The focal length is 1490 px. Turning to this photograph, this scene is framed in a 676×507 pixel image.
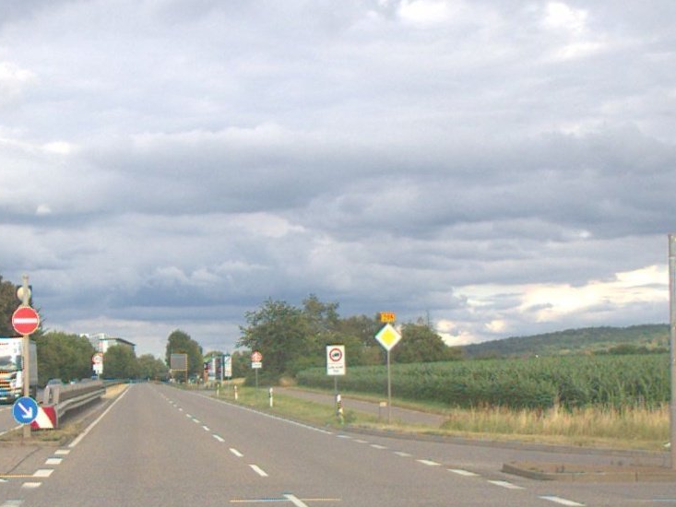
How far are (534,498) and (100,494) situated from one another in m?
5.79

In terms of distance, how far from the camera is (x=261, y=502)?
18.5 m

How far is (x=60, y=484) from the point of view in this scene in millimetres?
21211

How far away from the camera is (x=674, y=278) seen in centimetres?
2531

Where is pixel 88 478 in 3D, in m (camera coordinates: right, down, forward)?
(-3.78, 3.26, 22.26)

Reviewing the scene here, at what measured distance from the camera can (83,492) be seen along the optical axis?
19585 millimetres

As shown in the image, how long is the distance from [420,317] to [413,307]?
1.21 feet

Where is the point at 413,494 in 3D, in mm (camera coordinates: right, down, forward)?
(1019, 3101, 20177)

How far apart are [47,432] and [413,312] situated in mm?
14209

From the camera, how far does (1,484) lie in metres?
20.9

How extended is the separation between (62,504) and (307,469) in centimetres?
785

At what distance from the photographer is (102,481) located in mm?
21988

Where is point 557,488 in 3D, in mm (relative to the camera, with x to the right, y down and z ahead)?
(3176, 3266, 21999)

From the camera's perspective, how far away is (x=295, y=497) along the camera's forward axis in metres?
19.4

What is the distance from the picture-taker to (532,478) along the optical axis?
23.9m

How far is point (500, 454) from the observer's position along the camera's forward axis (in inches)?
1236
